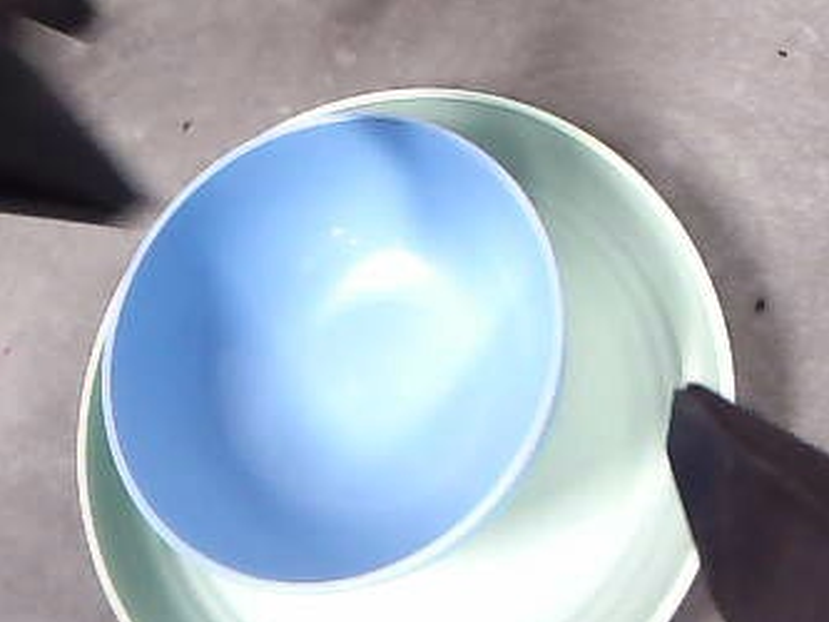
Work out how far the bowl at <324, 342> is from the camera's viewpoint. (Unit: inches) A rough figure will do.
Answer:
14 in.
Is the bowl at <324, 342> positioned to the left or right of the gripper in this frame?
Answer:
Looks like right.
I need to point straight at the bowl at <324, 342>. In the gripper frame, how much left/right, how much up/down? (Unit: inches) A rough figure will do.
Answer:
Shift 1 in right and 5 in down.
